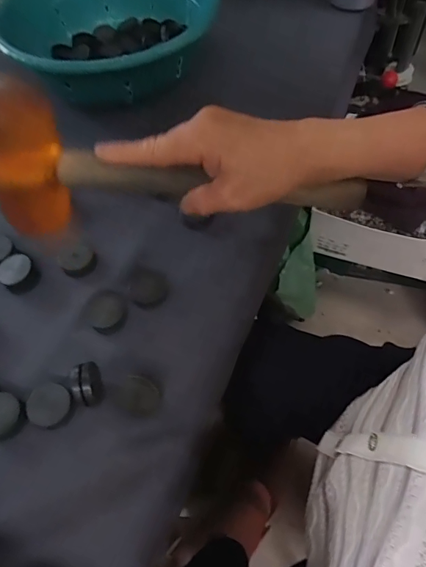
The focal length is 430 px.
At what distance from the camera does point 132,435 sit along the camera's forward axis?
0.320 metres

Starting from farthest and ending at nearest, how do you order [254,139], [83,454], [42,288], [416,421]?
1. [42,288]
2. [83,454]
3. [254,139]
4. [416,421]

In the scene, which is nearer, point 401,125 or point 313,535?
point 401,125

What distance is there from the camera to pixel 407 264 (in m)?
0.804

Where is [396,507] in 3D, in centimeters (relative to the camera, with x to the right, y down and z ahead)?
(10.2, 12.5, 23.1)

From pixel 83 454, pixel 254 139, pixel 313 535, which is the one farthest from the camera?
pixel 313 535

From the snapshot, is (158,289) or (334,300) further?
(334,300)

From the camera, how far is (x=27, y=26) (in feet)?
1.911

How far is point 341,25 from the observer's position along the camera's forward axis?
0.635 m

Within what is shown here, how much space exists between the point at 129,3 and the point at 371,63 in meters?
0.658

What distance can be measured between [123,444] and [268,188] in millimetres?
212

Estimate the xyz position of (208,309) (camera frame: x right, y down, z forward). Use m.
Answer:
(-0.004, 0.023, 0.386)

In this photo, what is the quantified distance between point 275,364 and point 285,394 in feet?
0.102

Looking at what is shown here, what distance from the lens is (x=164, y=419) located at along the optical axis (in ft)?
1.072

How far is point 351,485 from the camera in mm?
311

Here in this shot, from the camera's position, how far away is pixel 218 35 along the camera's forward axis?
0.651 metres

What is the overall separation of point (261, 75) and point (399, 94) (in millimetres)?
479

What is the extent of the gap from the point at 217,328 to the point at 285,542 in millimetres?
511

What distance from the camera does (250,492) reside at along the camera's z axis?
2.138 ft

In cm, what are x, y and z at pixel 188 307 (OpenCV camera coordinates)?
(-2.2, 2.2, 38.8)

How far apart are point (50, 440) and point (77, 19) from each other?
576mm

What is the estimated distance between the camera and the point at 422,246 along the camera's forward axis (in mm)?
746

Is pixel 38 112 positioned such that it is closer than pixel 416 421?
No
